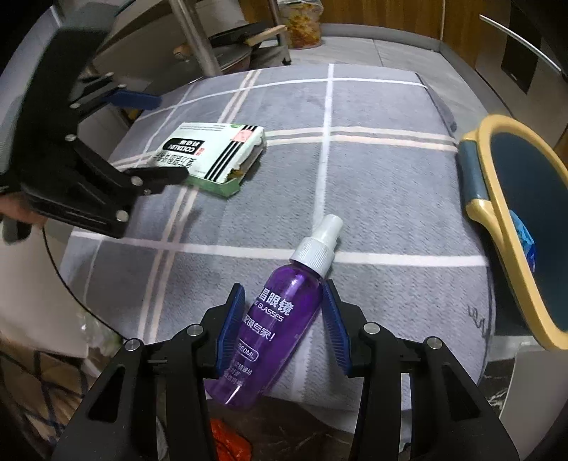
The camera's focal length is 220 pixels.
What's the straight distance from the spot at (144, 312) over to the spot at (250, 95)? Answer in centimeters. 28.0cm
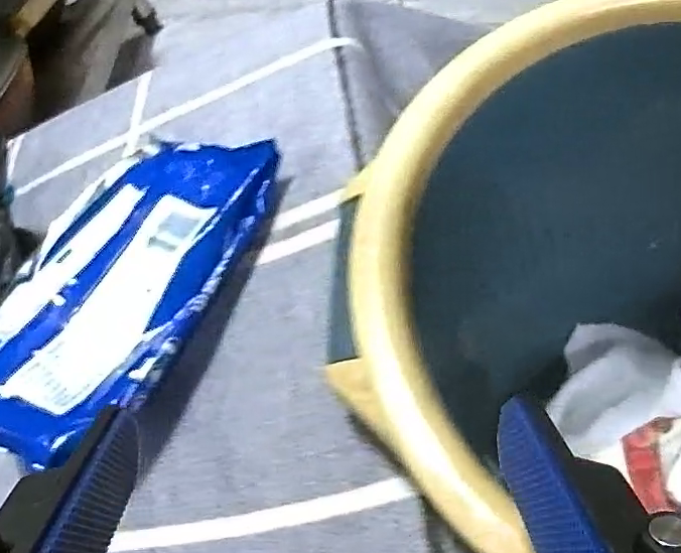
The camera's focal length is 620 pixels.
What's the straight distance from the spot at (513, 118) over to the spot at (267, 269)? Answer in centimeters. 12.3cm
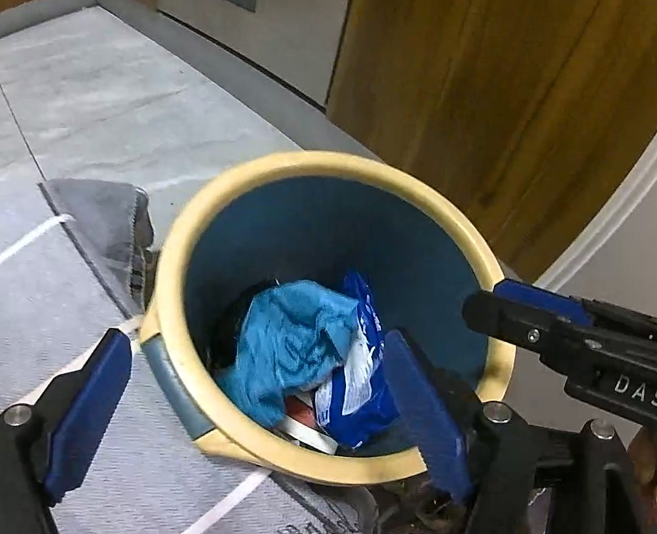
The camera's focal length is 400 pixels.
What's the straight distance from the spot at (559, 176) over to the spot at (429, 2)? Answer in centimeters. 26.8cm
